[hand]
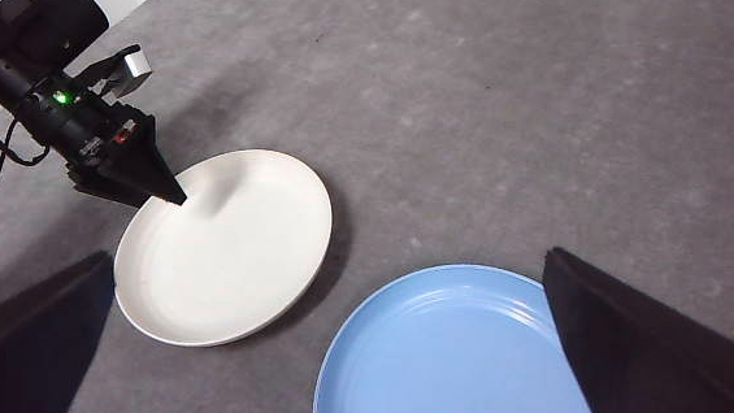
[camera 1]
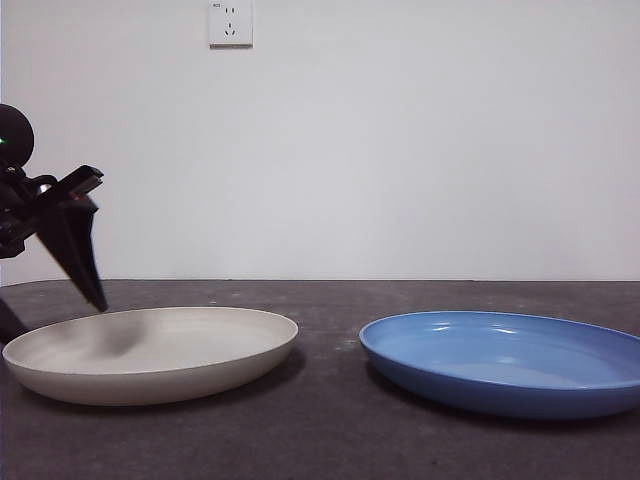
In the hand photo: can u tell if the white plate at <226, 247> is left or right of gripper left
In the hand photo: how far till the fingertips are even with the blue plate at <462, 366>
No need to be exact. about 217 millimeters
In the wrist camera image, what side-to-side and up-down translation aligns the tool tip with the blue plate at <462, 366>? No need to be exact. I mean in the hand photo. right 93 millimeters, down 230 millimeters
